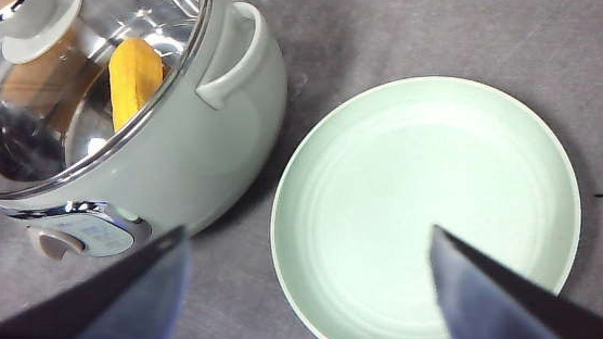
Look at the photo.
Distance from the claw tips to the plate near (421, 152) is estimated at 23.8 cm.
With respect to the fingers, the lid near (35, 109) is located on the left.
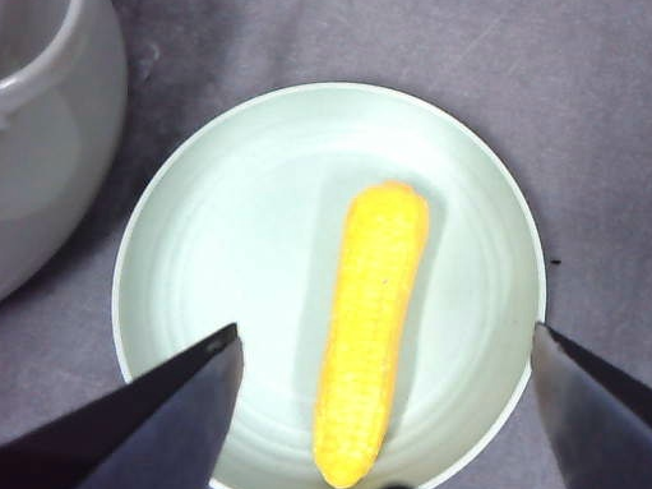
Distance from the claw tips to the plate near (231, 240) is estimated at 18.1 cm.
